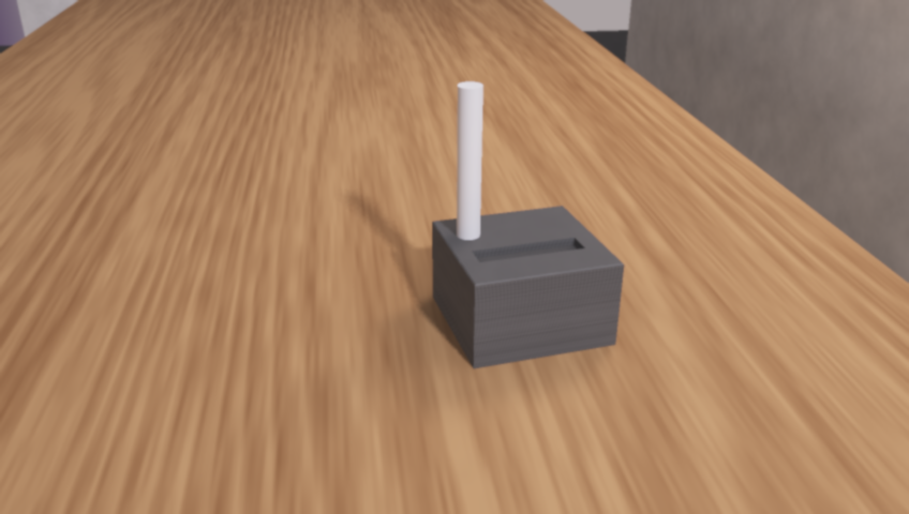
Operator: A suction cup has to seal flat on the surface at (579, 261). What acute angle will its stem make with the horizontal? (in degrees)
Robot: ~90°.
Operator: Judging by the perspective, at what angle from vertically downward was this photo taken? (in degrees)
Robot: ~63°.
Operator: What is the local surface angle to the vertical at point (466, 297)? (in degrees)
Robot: ~0°.
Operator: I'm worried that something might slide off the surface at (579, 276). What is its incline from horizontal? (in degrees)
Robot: ~89°.
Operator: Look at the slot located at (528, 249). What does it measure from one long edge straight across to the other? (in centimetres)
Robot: ~1 cm.
